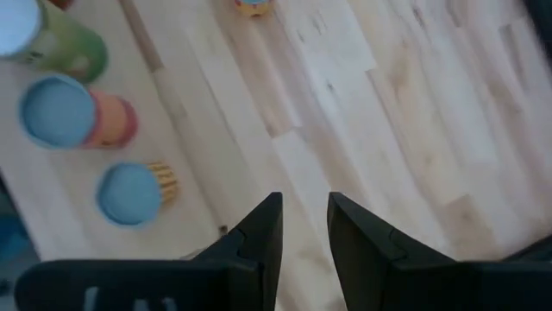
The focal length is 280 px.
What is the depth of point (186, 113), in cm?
37.6
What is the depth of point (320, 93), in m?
0.38
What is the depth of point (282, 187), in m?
0.38
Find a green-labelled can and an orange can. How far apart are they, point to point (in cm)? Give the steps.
Green-labelled can: at (47, 42), depth ~ 23.9 cm
Orange can: at (73, 117), depth ~ 24.9 cm
Difference in the image plane ~ 6.4 cm
Depth difference = 24.9 - 23.9 = 1.0 cm
Total distance = sqrt(difference in the image plane**2 + depth difference**2) = sqrt(6.4**2 + 1.0**2) = 6.5 cm
